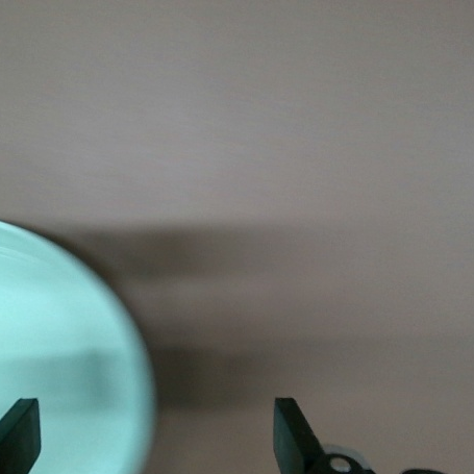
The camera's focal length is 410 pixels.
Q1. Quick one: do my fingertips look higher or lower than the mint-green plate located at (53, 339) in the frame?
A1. In the frame, the fingertips appear lower than the mint-green plate located at (53, 339).

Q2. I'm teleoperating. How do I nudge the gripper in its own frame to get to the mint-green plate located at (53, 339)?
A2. Go 6.3 cm left, 0.9 cm up and 6.3 cm forward.

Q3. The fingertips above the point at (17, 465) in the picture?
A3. Yes.

